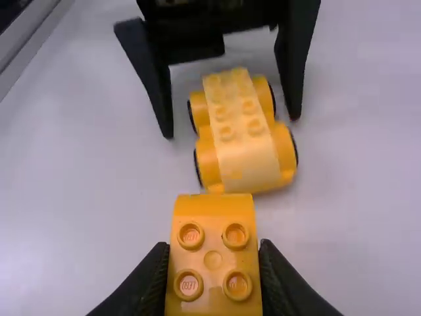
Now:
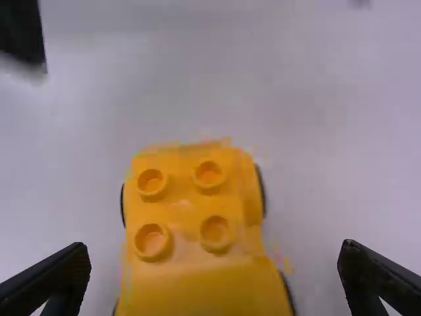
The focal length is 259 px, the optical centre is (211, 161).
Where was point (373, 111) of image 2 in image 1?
[382, 52]
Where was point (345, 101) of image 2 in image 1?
[359, 47]
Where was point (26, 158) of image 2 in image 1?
[130, 100]
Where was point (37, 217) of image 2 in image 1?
[142, 129]
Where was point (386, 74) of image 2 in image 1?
[397, 25]
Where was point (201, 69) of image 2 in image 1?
[246, 37]
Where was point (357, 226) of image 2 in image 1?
[360, 122]
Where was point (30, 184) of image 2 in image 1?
[135, 113]
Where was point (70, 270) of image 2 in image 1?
on the gripper
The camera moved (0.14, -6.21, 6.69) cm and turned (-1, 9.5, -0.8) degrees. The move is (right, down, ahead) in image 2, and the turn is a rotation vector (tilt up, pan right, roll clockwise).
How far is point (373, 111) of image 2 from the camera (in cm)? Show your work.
Same point in image 1: (382, 52)
Lens distortion: small
Without the rotation = (382, 52) rotated by (1, -9.5, 0.8) degrees = (328, 58)
Disparity in y = 58 - 111 = -53 px
Pixels from centre = 58 - 161 = -103 px
Depth = (focal length * move down - pixels from centre * move ahead) / disparity = (259 * (-6.21) - (-103) * 6.69) / (-53) = (-1608.39 - (-689.07)) / (-53) = -919.32 / (-53) = 17.3 cm
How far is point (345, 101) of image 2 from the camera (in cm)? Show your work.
Same point in image 1: (359, 47)
Lens distortion: small
Without the rotation = (359, 47) rotated by (1, -9.5, 0.8) degrees = (309, 52)
Disparity in y = 52 - 101 = -49 px
Pixels from centre = 52 - 161 = -109 px
Depth = (focal length * move down - pixels from centre * move ahead) / disparity = (259 * (-6.21) - (-109) * 6.69) / (-49) = (-1608.39 - (-729.21)) / (-49) = -879.18 / (-49) = 17.9 cm
